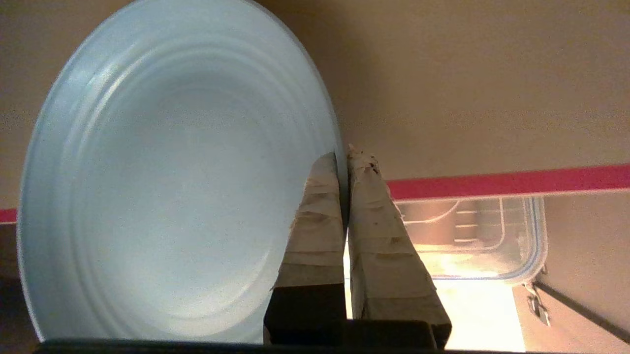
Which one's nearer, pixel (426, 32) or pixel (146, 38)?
Pixel (426, 32).
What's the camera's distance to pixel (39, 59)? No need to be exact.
231 mm.
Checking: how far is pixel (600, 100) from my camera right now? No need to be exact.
125 mm.
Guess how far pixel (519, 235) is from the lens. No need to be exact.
293 mm.
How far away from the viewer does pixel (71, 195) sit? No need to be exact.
194 mm.
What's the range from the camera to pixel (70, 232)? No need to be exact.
191 mm.
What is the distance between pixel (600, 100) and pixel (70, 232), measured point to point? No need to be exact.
281 mm.
